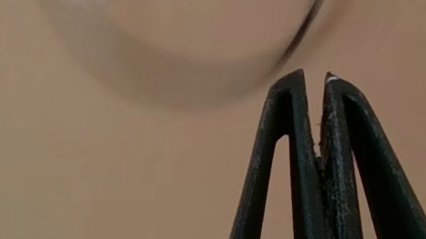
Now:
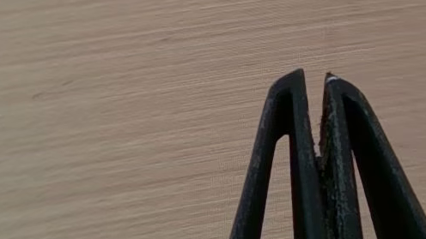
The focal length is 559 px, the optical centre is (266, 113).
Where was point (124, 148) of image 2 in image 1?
out of view
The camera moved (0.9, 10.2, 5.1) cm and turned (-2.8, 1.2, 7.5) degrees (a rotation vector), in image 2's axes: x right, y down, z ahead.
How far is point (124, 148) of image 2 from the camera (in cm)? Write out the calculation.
In image 1: out of view, so can't triangulate
Depth by eye ~ 24.9 cm
